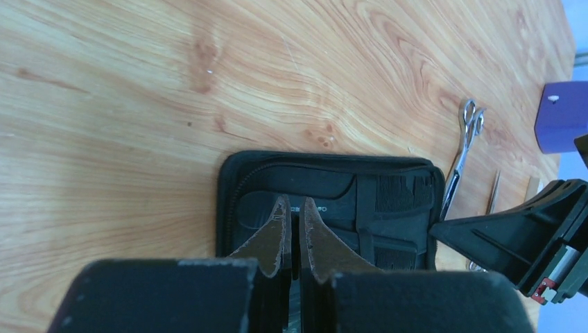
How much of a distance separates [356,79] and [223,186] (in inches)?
4.95

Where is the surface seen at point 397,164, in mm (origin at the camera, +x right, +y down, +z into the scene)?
(81, -4, 248)

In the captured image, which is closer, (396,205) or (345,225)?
(345,225)

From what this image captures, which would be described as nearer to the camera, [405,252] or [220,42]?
[220,42]

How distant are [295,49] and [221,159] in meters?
0.081

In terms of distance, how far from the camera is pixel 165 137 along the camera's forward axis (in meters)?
0.138

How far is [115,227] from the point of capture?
0.128 m

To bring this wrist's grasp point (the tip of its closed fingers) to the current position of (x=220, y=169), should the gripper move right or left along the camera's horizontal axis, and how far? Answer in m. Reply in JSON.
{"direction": "left", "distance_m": 0.039}

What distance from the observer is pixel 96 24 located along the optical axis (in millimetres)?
119

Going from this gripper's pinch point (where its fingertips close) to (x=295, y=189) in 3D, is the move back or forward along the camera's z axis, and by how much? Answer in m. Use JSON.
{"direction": "forward", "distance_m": 0.032}

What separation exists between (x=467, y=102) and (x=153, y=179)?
1.053ft

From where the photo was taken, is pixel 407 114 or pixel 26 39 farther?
pixel 407 114

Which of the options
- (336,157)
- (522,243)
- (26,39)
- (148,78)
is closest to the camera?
(26,39)

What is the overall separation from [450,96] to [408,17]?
101 mm

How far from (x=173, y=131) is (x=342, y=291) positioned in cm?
12.8

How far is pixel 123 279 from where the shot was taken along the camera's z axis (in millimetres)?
33

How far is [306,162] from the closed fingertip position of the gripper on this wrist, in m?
0.044

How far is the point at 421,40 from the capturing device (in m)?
0.270

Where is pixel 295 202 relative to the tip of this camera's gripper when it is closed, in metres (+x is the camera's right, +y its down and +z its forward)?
(-0.001, 0.002, 0.032)

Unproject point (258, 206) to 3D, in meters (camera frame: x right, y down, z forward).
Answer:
(-0.022, 0.021, 0.167)

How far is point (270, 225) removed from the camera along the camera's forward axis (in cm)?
10.5

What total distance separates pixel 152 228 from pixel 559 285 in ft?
0.927

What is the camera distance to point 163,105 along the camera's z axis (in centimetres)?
13.7

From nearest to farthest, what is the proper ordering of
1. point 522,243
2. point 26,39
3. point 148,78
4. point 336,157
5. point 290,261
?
1. point 290,261
2. point 26,39
3. point 148,78
4. point 336,157
5. point 522,243

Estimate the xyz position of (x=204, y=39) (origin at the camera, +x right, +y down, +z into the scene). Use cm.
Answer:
(-4.7, -6.4, 14.7)

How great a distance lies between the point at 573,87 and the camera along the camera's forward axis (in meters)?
0.502

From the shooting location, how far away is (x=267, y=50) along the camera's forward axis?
0.169 metres
